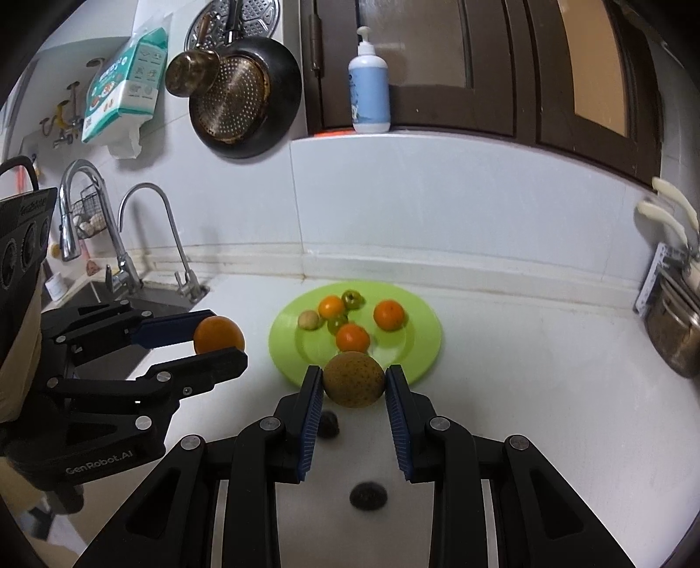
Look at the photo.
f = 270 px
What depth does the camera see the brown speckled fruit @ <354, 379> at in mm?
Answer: It's about 104 millimeters away.
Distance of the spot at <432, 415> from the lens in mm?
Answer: 83 millimeters from the camera.
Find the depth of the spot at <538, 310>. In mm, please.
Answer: 372 millimeters.
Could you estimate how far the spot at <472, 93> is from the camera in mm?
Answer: Roughly 311 millimeters from the viewpoint.
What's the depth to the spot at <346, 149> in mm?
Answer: Around 361 millimeters.
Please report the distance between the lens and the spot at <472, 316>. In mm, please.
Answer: Roughly 376 millimeters.
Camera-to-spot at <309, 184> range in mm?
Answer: About 406 millimeters from the camera.
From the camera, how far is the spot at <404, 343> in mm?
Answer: About 329 millimeters.
